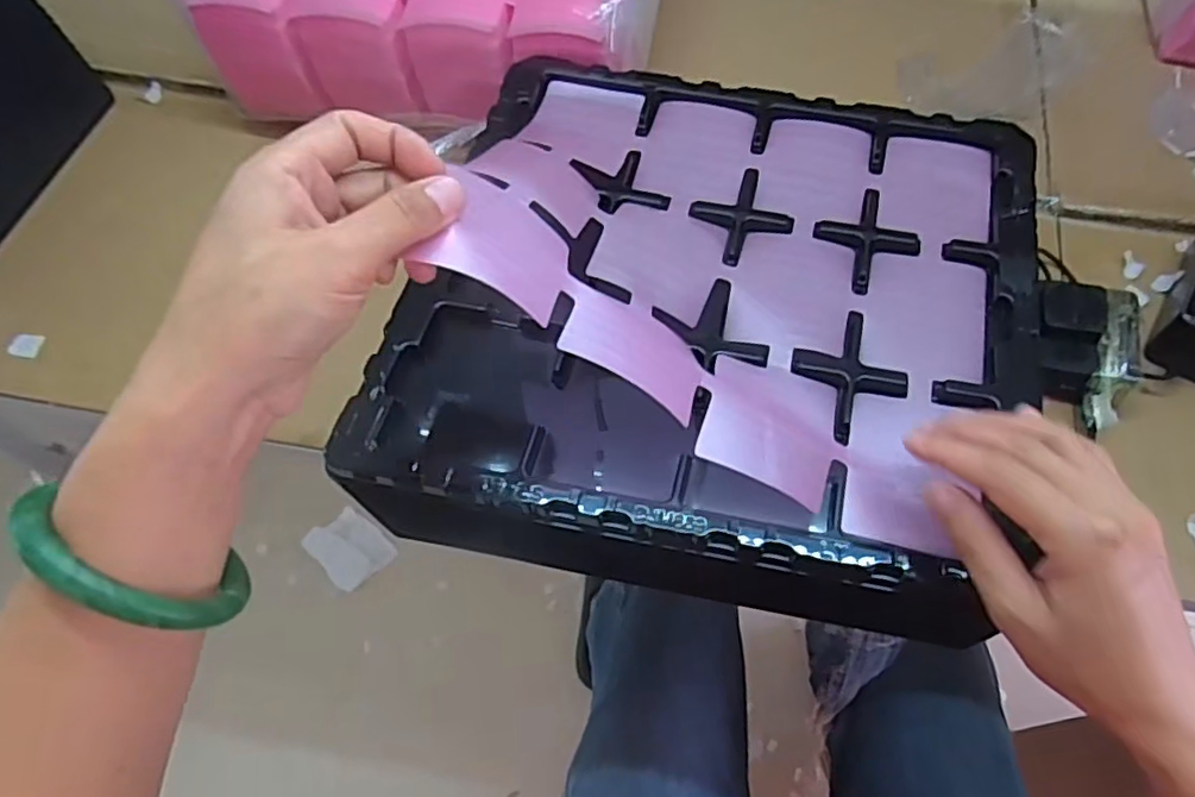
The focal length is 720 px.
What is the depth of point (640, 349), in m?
0.339
